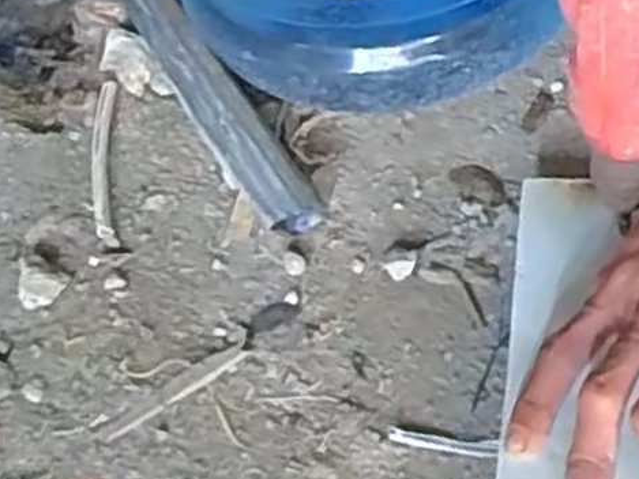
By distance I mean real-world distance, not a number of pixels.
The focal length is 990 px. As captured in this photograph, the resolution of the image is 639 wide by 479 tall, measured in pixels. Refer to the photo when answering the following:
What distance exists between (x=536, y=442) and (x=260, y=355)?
0.16 meters

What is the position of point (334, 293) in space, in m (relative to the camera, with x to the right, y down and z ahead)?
(0.008, 0.030, 0.546)

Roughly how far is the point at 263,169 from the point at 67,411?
168 millimetres

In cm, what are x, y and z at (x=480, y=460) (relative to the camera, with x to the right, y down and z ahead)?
(8.1, 11.1, 49.5)

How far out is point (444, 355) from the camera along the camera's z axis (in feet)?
1.73

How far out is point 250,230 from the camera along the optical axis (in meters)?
0.57

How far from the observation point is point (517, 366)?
0.47 metres

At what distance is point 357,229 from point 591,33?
0.719 feet

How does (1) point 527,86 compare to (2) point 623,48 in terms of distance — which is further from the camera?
(1) point 527,86

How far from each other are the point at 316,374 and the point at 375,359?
3.2 cm

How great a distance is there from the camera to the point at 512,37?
53.4 centimetres

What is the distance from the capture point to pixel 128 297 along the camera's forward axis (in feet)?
1.84

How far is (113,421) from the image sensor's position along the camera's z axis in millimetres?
523

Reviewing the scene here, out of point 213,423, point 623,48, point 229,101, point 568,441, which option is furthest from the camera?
point 229,101

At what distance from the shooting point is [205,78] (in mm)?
594

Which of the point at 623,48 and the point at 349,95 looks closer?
the point at 623,48

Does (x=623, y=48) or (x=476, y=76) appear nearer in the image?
(x=623, y=48)

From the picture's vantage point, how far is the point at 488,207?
566 mm

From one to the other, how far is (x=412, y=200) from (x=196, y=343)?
147 mm

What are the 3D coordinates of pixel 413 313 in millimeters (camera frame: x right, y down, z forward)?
(51, 40, 536)

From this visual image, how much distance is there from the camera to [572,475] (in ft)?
1.38

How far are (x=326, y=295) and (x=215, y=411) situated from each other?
8.6 centimetres

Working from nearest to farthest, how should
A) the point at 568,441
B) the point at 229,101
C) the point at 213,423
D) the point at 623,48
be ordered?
the point at 623,48 < the point at 568,441 < the point at 213,423 < the point at 229,101
